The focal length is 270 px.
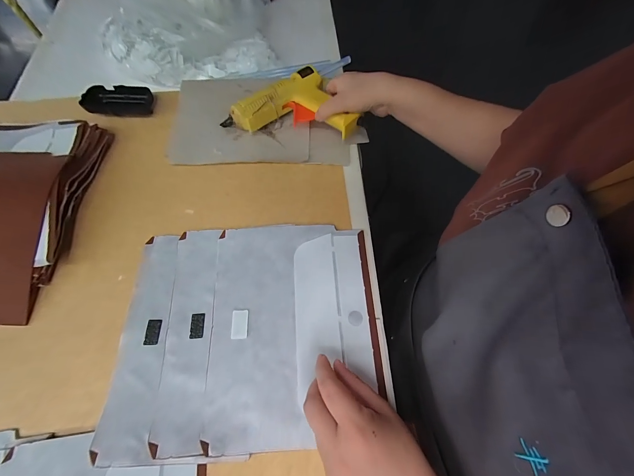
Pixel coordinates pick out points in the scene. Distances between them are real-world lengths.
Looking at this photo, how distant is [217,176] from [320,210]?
170mm

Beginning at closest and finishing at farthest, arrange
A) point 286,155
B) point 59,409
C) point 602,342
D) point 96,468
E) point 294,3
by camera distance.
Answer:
point 602,342
point 96,468
point 59,409
point 286,155
point 294,3

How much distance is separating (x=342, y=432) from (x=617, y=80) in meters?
0.32

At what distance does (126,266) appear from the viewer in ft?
1.18

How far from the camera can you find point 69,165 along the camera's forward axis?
371 millimetres

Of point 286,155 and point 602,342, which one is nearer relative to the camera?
point 602,342

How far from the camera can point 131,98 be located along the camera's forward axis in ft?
1.50

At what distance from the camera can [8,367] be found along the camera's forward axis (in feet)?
1.02

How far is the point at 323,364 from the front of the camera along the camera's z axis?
261mm

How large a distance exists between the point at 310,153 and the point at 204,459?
40.3 cm

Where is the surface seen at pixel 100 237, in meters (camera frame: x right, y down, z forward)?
(-0.306, -0.001, 0.377)

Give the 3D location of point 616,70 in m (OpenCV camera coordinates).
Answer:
(0.207, -0.115, 0.185)

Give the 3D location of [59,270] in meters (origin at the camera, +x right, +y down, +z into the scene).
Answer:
(-0.345, 0.044, 0.358)

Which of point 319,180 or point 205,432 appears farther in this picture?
point 319,180

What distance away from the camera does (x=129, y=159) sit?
424 mm

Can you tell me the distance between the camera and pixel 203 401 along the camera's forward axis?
29.1 centimetres

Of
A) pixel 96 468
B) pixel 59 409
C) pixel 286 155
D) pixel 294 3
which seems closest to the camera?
pixel 96 468

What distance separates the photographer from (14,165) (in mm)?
373

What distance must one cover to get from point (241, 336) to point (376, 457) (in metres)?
0.18

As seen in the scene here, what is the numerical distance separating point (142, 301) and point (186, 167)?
0.681 feet

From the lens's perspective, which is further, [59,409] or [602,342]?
[59,409]

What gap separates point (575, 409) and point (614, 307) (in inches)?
2.30

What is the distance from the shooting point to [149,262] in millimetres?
358
